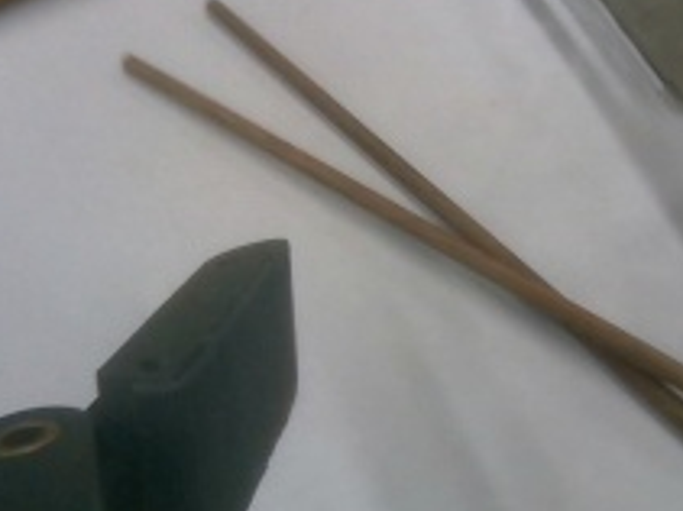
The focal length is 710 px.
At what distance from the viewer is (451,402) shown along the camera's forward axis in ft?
0.569

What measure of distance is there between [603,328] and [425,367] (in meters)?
0.047

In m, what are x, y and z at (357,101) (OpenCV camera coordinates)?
(0.005, -0.045, 0.207)

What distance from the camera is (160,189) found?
19.4 centimetres

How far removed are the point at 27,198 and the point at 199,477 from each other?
0.141 metres

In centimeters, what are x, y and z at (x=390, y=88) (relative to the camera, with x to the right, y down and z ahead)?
(1.5, -5.0, 20.9)

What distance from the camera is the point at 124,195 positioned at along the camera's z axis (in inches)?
7.60

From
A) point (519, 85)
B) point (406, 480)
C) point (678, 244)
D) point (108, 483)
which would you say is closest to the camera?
point (108, 483)

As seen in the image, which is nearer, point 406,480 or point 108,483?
point 108,483

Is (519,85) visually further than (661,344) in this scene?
Yes

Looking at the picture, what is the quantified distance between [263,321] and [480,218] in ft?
0.383

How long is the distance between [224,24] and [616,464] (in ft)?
0.542

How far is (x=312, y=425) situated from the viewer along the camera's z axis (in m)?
0.171

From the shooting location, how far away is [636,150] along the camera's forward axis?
0.204 metres

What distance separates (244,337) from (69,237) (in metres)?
0.120

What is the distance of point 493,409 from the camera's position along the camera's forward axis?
0.173 meters

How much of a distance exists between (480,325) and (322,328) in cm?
4.1

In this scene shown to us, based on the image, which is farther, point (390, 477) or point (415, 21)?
point (415, 21)

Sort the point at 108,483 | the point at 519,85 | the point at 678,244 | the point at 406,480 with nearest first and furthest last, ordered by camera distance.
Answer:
the point at 108,483 < the point at 406,480 < the point at 678,244 < the point at 519,85

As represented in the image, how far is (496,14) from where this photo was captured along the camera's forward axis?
223 mm

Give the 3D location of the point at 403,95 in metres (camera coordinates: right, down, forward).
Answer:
(0.019, -0.048, 0.209)

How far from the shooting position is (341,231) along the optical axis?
7.50 inches

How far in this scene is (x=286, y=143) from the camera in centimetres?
19.5
